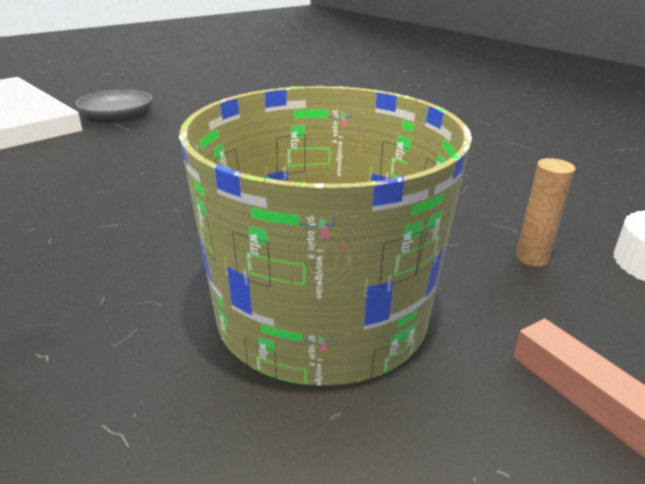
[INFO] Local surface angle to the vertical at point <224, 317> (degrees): 4
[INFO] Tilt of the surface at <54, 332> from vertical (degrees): 90
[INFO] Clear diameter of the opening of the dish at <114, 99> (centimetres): 7.3
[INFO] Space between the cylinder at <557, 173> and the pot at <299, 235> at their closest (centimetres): 7.2
